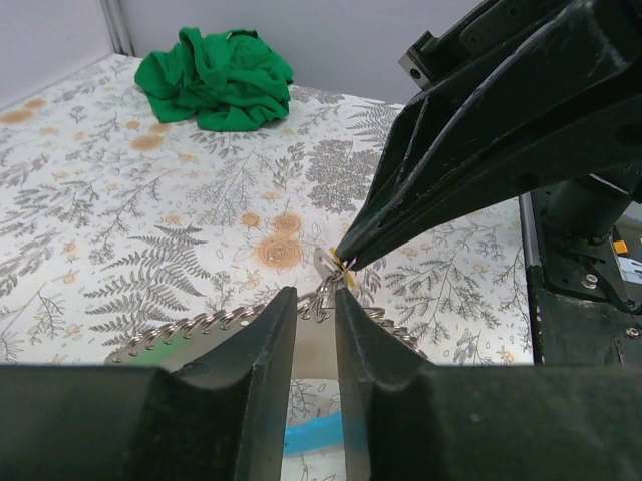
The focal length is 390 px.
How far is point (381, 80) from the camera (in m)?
0.652
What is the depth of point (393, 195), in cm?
16.1
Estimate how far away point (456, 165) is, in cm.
13.7
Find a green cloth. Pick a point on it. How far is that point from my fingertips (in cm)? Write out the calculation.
Where the fingertips would meet: pixel (313, 294), depth ~ 14.9 cm
Green cloth: pixel (217, 75), depth ~ 50.2 cm
Forward = object depth - fingertip depth = 50.2 - 14.9 = 35.3 cm
Right of the fingertips ~ -13.4 cm
Down from the fingertips ~ -23.8 cm
Total distance = sqrt(forward**2 + right**2 + down**2) = sqrt(35.3**2 + (-13.4)**2 + (-23.8)**2) = 44.6 cm
